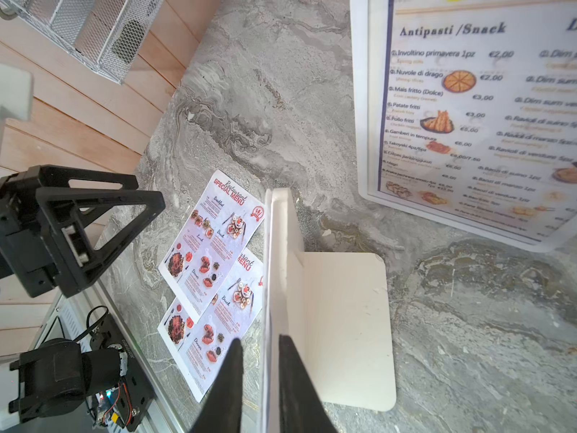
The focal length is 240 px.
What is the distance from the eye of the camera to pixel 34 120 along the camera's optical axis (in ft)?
1.330

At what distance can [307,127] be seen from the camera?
0.380m

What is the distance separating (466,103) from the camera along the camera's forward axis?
0.546ft

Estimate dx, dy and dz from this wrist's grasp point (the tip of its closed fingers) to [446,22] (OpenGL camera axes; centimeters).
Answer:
(9.3, 14.5, -4.1)

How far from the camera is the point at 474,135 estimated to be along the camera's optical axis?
18.2cm

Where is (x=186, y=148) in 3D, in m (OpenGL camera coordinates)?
(-0.215, 0.133, -0.485)

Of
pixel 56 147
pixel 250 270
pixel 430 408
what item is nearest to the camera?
pixel 430 408

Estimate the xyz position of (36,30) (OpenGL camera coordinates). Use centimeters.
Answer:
(-40.5, 27.8, -34.1)

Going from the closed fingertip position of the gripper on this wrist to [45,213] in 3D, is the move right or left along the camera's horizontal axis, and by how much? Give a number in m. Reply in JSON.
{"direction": "left", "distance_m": 0.138}

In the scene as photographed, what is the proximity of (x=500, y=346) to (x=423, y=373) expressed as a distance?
69mm

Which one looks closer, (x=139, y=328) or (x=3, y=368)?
(x=3, y=368)

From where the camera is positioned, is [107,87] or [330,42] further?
[107,87]

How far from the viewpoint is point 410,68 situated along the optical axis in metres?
0.163

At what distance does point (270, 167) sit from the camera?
0.390 metres

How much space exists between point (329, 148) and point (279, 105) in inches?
4.95

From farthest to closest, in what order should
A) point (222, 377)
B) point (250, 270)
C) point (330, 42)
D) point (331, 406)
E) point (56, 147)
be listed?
point (56, 147)
point (330, 42)
point (250, 270)
point (331, 406)
point (222, 377)

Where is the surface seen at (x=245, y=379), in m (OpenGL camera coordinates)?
(-0.061, -0.206, -0.324)

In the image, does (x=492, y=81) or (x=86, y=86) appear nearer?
(x=492, y=81)

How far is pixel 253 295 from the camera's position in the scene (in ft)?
1.143

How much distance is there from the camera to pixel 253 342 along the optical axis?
334 mm

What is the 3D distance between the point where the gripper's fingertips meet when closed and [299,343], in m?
0.179

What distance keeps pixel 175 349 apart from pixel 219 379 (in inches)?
15.14

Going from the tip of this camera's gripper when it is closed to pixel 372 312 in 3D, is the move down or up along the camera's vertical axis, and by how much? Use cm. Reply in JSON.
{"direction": "down", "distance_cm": 5.1}

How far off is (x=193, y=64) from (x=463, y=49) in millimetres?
571

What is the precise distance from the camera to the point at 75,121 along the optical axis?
1.487 ft

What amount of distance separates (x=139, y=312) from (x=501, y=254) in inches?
21.02

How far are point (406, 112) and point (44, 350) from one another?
503mm
